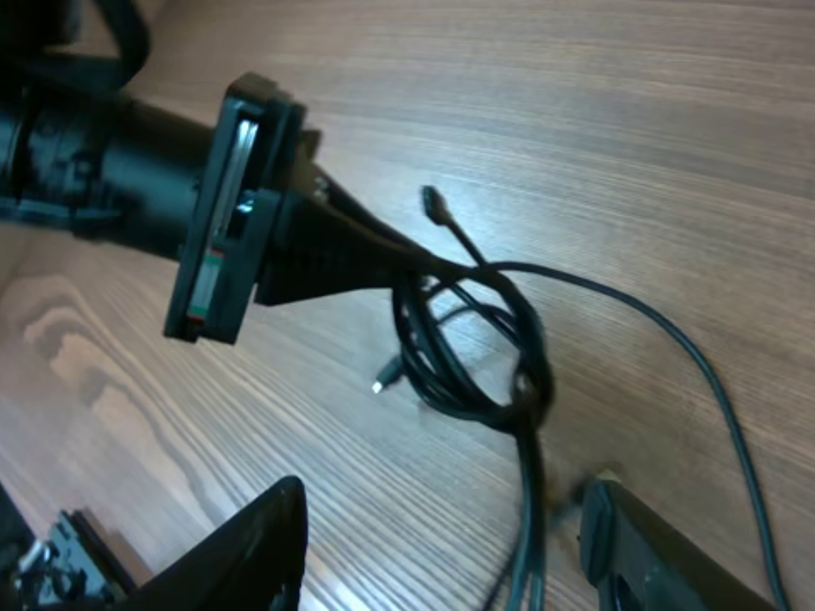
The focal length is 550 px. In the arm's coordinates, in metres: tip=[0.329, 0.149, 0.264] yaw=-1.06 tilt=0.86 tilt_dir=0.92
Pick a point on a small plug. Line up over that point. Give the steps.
Small plug: at (383, 375)
Spot straight below the gripper: (647, 502)
Error right in the picture ≈ -0.193 m
Error up in the picture ≈ 0.094 m
Picture right, in the arm's axes = (cos(yaw), sin(yaw)) = (cos(-1.06), sin(-1.06)) = (0.489, -0.872)
Picture up, in the arm's axes = (-sin(yaw), cos(yaw)) = (0.872, 0.489)
Move = error right × picture right + error up × picture up = -0.193 × (0.489, -0.872) + 0.094 × (0.872, 0.489) = (-0.012, 0.214) m
Target = tip + move = (0.329, 0.149) + (-0.012, 0.214) = (0.317, 0.363) m
Distance to move = √((-0.012)² + 0.214²) = 0.214 m
Lined up before moving (within 0.02 m)? 0.214 ≥ 0.02, so no
